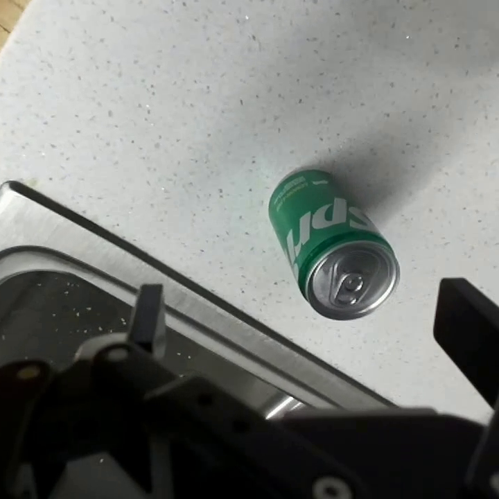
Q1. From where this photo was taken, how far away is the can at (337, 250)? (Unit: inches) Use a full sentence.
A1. The depth of the can at (337, 250) is 11.1 inches.

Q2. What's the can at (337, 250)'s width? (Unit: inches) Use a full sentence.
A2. The can at (337, 250) is approximately 2.3 inches in width.

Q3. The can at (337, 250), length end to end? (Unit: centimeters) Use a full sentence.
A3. The real-world length of the can at (337, 250) comes to approximately 10.7 centimeters.

